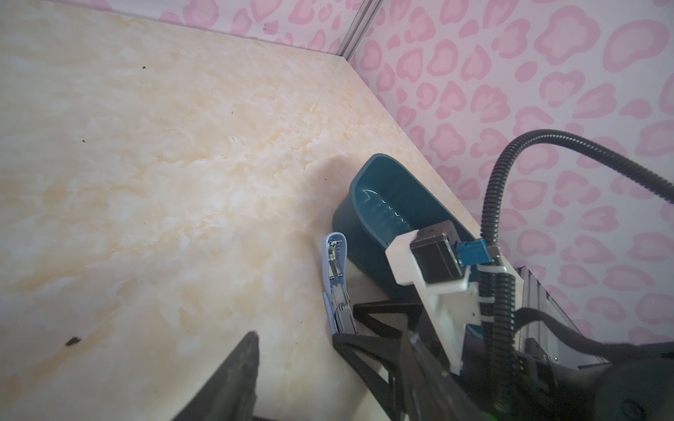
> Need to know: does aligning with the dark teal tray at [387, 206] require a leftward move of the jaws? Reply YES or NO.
NO
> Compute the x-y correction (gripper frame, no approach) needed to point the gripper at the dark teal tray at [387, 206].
10.3 centimetres right, 8.4 centimetres down
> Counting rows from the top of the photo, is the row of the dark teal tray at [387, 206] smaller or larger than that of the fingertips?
smaller
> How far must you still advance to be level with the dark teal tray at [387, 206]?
29.1 centimetres
